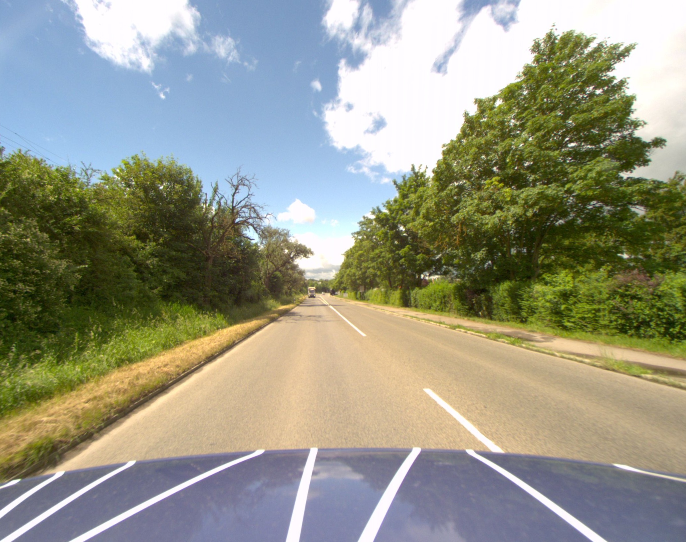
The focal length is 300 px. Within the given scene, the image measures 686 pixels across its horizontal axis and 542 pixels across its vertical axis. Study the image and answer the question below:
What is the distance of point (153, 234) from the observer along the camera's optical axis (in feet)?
50.2

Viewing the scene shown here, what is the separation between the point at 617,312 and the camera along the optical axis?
1026cm

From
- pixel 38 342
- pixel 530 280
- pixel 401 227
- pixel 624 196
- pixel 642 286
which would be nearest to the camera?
pixel 38 342

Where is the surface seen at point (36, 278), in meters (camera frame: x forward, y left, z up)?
(6.94, 7.71, -0.17)

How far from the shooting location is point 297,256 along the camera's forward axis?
41.8 metres

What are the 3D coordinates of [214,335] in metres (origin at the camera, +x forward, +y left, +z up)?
(11.48, 5.17, -2.58)

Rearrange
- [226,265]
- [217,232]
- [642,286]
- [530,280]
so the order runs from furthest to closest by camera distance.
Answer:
[226,265]
[217,232]
[530,280]
[642,286]

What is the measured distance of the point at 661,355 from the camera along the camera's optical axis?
8137 millimetres

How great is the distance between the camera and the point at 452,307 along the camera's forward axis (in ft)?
75.2

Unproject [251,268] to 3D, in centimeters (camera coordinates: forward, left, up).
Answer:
(2192, 681, 17)

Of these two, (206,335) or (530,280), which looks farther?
(530,280)

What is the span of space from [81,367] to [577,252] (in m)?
19.9

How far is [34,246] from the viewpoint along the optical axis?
7424mm

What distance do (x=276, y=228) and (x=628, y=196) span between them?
3535cm

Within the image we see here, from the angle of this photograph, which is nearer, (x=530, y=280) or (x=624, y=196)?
(x=624, y=196)

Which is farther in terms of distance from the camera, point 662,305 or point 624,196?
point 624,196

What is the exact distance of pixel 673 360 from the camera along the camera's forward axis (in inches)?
303

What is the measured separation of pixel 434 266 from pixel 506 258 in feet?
54.2

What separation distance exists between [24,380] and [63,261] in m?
5.80

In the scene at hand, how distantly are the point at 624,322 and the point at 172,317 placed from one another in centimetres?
1540

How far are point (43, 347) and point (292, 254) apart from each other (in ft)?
115

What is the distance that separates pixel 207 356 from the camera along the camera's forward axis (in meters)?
7.21

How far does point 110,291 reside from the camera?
10.4m
